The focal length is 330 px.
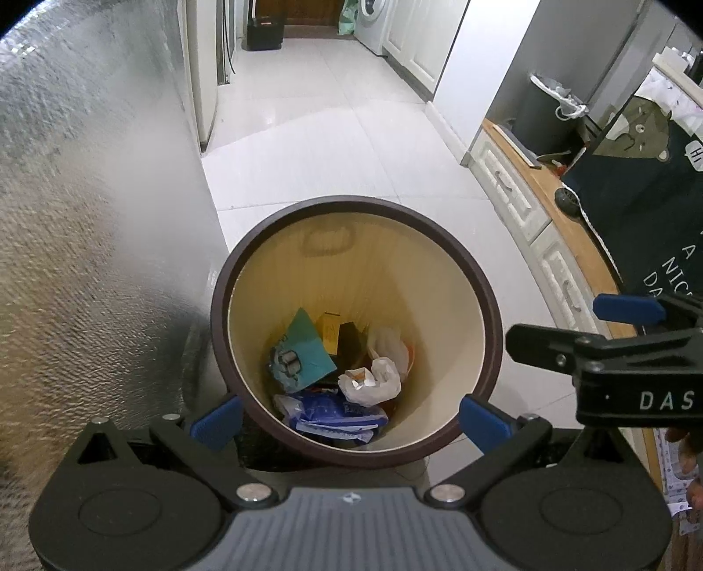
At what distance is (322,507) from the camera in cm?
5.6

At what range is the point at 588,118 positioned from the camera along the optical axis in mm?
841

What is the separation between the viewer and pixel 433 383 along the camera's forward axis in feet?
1.237

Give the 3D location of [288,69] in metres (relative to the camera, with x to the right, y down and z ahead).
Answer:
(-0.370, -1.504, 1.503)

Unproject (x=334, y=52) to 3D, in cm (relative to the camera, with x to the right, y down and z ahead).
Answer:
(-11.6, -191.5, 174.5)

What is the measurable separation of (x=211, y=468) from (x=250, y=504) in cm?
1.7

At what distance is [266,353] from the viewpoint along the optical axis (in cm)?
40.6

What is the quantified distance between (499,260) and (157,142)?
106.8 cm

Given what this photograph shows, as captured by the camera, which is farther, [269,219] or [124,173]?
[269,219]

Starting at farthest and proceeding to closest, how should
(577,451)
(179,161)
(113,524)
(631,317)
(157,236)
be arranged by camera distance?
(179,161), (157,236), (631,317), (577,451), (113,524)

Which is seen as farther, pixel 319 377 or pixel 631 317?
pixel 319 377

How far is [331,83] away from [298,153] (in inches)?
30.18

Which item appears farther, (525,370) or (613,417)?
(525,370)

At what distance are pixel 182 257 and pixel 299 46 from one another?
7.874ft

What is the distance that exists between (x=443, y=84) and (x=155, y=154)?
154.6 cm

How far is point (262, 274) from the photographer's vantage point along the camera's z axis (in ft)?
1.036

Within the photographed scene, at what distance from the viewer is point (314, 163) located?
1.104 metres

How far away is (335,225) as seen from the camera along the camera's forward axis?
33.6 cm

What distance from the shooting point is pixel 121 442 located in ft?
0.231

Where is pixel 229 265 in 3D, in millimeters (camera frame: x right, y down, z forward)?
(-101, -46, 257)

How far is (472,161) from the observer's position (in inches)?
47.58

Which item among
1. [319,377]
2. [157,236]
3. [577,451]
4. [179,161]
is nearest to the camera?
[577,451]

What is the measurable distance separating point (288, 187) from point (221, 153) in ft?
1.119
